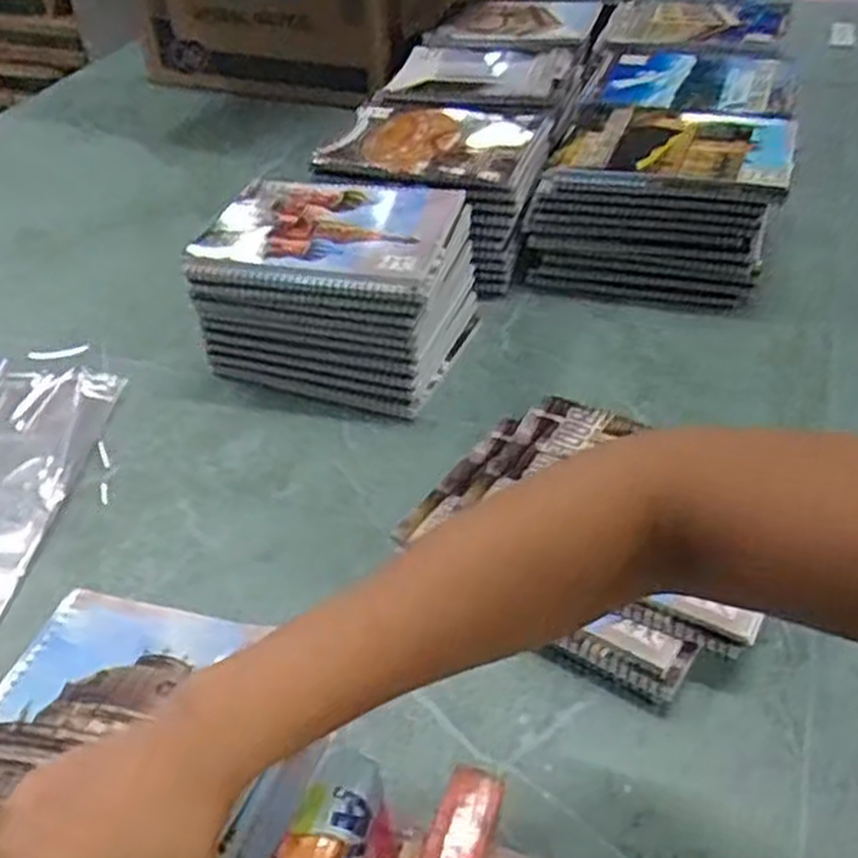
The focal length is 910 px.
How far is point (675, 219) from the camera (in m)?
0.799
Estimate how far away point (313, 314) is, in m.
0.714
